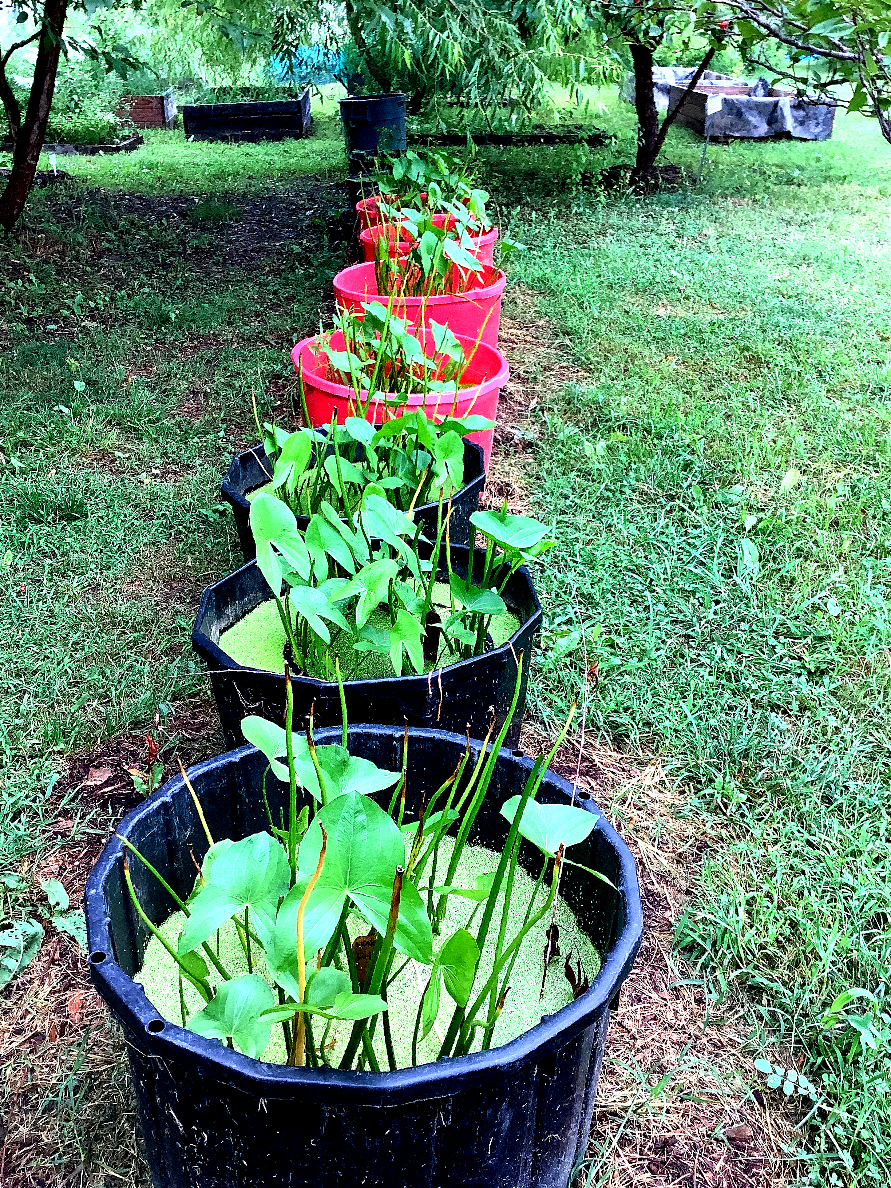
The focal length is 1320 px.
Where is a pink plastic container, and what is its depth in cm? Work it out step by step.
Location: (434, 406)
Opposite edges: (303, 383), (498, 395)
Size in the image = sqrt((498 - 303)**2 + (395 - 383)**2) = 195 px
Real size ~ 40.5 cm
Distance = focal length * real size / size in the image = 1320 * 40.5 / 195 = 274.2 cm
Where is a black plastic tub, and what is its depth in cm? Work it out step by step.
Location: (367, 697)
Opposite edges: (198, 655), (526, 676)
Size in the image = sqrt((526 - 198)**2 + (676 - 655)**2) = 329 px
Real size ~ 49.5 cm
Distance = focal length * real size / size in the image = 1320 * 49.5 / 329 = 198.6 cm
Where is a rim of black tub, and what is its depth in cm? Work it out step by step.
Location: (336, 1078)
Opposite edges: (94, 973), (626, 973)
Size in the image = 626 - 94 = 532 px
Real size ~ 59.3 cm
Distance = focal length * real size / size in the image = 1320 * 59.3 / 532 = 147.1 cm
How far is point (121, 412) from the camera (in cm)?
363.8
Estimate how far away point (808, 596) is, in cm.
282.6
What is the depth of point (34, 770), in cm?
233.6
